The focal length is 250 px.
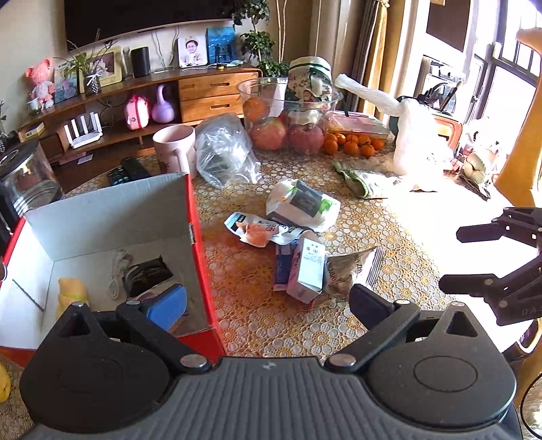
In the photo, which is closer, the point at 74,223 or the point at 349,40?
the point at 74,223

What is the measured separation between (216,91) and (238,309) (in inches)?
57.92

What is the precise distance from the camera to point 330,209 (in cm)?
37.5

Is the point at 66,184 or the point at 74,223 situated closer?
the point at 74,223

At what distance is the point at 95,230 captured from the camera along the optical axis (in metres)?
0.313

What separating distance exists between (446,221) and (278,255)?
14.65 inches

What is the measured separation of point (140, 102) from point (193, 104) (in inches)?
13.59

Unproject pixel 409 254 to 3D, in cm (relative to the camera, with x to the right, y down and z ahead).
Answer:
(23.2, 4.8, 36.9)

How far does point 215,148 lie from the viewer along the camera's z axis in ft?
1.399

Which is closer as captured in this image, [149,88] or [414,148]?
[414,148]

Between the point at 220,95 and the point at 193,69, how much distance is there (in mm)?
291

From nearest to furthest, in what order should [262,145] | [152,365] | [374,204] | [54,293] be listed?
[152,365]
[54,293]
[374,204]
[262,145]

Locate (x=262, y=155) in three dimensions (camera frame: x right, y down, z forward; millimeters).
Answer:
(-12, -158, 559)

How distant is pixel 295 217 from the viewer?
39.4 cm

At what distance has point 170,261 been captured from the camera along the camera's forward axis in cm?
34.0

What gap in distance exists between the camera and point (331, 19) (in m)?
1.196

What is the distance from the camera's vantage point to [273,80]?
570mm

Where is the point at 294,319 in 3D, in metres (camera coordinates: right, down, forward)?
(0.032, 0.114, 0.290)

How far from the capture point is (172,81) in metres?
1.320

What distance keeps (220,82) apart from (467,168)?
1386 millimetres

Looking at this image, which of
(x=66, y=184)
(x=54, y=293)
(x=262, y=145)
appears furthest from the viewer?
(x=66, y=184)

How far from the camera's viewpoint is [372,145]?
0.624m

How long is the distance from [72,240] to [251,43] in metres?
1.652
